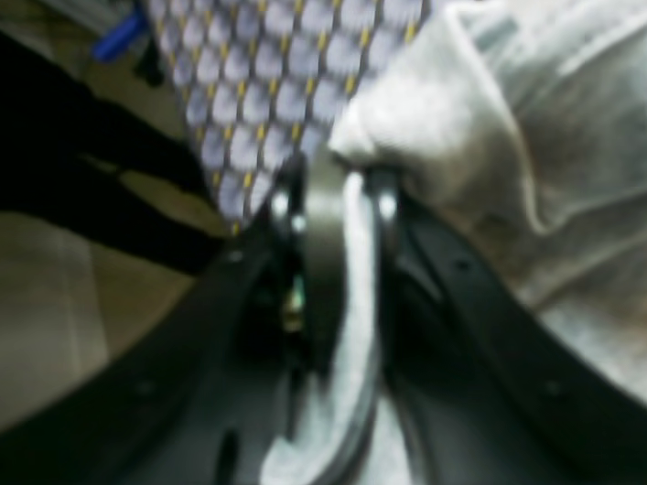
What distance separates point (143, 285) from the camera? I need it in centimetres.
Around 151.7 centimetres
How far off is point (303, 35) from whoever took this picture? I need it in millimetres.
Around 263 millimetres
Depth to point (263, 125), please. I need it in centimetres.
Around 27.0 centimetres
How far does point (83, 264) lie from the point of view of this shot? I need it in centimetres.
Around 166.7 centimetres
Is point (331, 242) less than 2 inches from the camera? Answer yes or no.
No
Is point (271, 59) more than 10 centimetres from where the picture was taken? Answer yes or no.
Yes
